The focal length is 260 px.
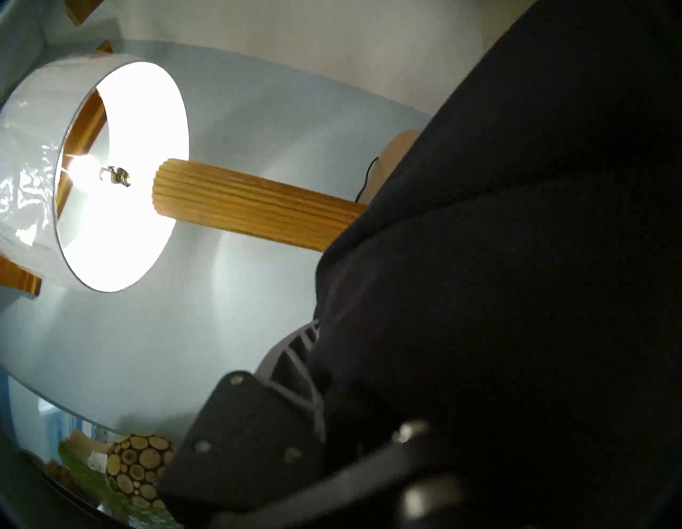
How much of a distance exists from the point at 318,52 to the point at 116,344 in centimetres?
128.7

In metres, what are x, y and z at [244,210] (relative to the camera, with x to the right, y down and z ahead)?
(-0.168, -0.090, 0.465)

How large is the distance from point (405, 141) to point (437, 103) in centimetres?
88.0

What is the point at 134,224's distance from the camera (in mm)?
557

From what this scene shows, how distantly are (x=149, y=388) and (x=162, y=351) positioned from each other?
12.0 centimetres

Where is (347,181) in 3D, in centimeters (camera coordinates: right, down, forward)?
(4.0, -30.5, 100.6)

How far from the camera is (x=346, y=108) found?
3.519 feet

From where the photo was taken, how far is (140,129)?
55.6 centimetres

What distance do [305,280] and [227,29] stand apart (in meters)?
1.074

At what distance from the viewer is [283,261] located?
0.858 metres

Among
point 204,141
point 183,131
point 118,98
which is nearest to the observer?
point 118,98

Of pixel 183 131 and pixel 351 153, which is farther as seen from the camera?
pixel 351 153

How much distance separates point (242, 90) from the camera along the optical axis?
0.968 meters

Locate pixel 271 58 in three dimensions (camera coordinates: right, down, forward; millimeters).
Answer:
(-288, -878, 1025)

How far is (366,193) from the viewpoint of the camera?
615 millimetres

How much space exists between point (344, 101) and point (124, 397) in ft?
4.435

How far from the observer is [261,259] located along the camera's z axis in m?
0.842

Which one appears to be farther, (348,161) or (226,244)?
(348,161)

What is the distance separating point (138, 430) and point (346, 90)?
1486 mm

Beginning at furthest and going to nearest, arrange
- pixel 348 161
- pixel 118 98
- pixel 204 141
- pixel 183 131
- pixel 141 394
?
pixel 348 161 → pixel 204 141 → pixel 141 394 → pixel 183 131 → pixel 118 98

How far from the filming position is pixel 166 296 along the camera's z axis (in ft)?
2.431

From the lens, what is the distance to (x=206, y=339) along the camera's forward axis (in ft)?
2.454
